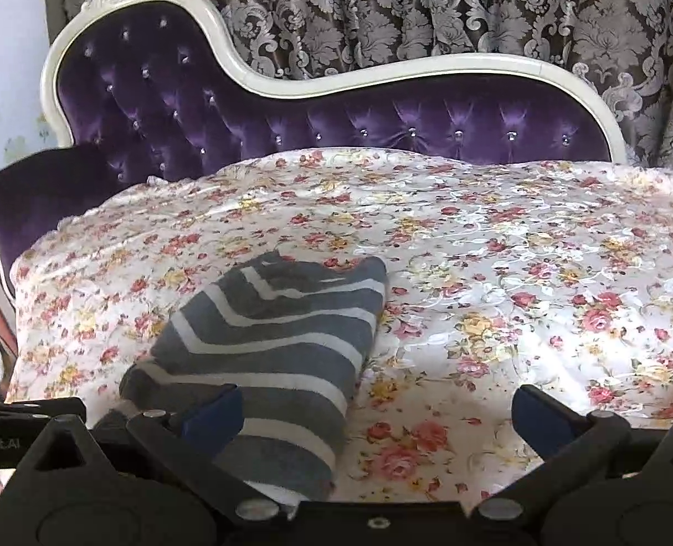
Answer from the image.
Using depth, how far is the spot at (306,446) from the spot at (50,106) in centimetres? Reply in plain English.
They're about 103.0 centimeters apart.
how far away is the spot at (50,106) from the camera in this shot
Give it in centimetres. Reply in plain English.
I'd say 77.8 centimeters.
From this vantage point, how far off is the spot at (319,72) in centimetres? Reply in plain English.
I'd say 82.6 centimeters.
Give me the depth of the spot at (306,446). Give it in centimetres. Reply in plain English.
Roughly 21.6 centimeters.
what depth is the spot at (437,255) at
Give it in centimetres. Reply in plain English.
I'd say 44.1 centimeters.
How far into the scene is the spot at (319,429), counting from the camera in centimetres? Reply in plain English.
The spot at (319,429) sits about 22.7 centimeters away.
